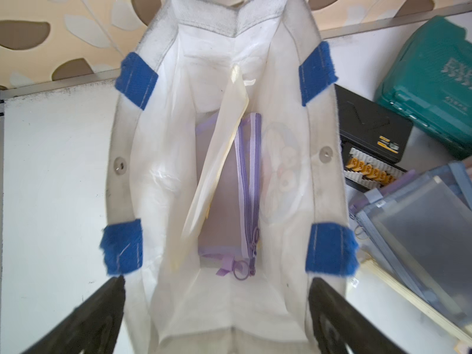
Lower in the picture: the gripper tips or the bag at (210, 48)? the gripper tips
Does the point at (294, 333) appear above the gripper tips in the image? no
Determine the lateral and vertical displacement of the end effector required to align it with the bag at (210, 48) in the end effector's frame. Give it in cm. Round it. left 1 centimetre, then up 11 centimetres
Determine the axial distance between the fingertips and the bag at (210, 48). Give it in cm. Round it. 20 centimetres
